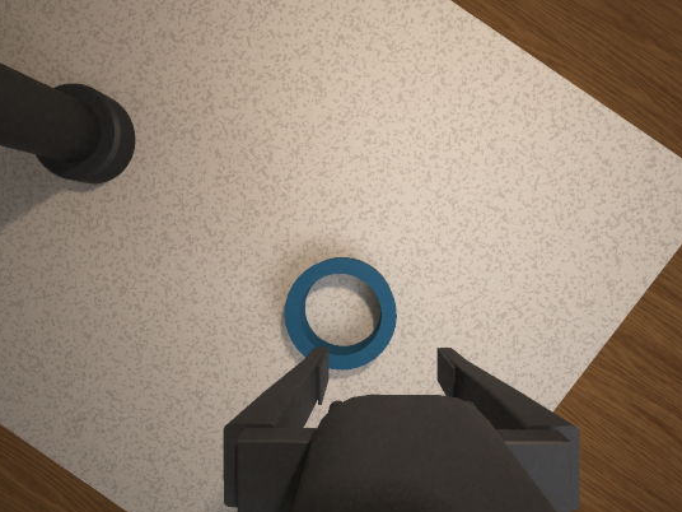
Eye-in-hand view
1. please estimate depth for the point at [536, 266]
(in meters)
0.263 m
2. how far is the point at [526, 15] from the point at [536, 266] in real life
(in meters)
1.205 m
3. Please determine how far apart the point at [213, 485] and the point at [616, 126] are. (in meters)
0.538 m
